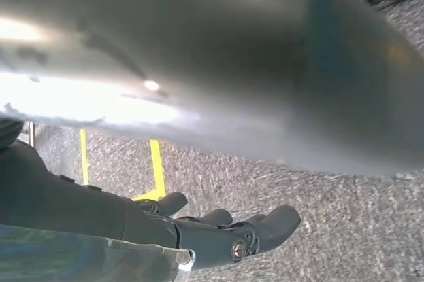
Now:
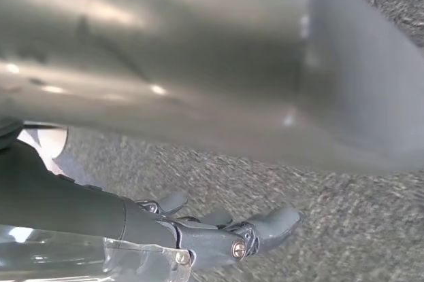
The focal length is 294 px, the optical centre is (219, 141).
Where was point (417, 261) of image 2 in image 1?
out of view
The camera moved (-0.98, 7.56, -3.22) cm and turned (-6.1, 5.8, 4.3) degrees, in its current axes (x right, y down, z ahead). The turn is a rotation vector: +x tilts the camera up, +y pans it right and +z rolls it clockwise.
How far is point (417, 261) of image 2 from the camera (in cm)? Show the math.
Same point in image 1: out of view, so can't triangulate
Estimated depth ≈ 52.3 cm
